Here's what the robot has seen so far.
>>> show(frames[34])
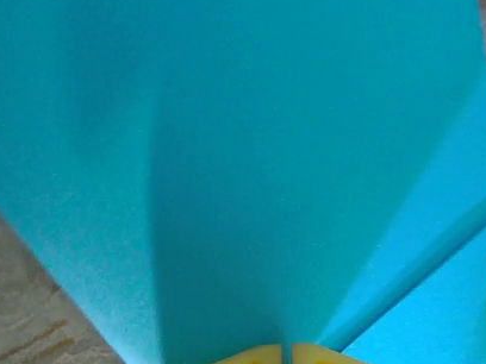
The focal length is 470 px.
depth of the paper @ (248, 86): 3.2 inches.
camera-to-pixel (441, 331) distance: 4.8 inches.
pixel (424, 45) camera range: 4.0 inches.
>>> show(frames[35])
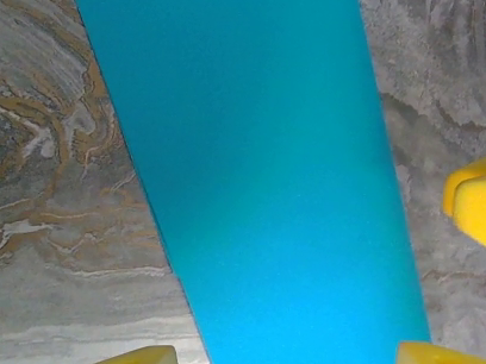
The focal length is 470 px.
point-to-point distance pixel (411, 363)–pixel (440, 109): 6.2 inches.
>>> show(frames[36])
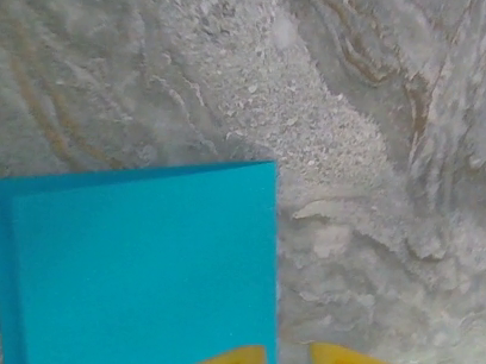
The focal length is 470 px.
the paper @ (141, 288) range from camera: 5.6 inches.
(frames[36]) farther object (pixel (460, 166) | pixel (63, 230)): Pixel (460, 166).
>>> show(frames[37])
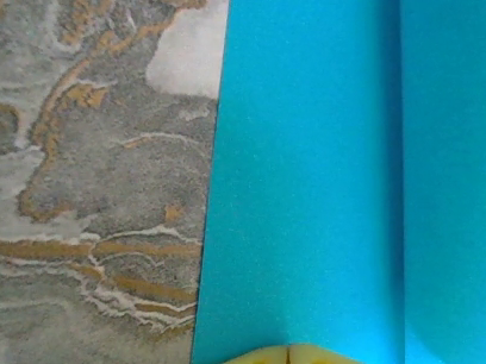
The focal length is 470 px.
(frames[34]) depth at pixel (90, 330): 3.3 inches.
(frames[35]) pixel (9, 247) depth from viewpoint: 5.0 inches.
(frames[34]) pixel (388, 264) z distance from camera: 4.1 inches.
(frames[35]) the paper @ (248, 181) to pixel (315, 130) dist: 1.3 inches.
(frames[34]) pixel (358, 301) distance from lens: 4.0 inches.
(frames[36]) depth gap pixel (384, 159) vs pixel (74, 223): 3.9 inches.
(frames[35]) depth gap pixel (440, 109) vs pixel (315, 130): 1.5 inches.
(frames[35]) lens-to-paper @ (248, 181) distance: 6.2 inches.
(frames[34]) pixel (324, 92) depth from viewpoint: 3.5 inches.
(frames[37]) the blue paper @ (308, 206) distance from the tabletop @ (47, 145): 1.8 inches.
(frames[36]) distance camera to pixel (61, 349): 5.0 inches.
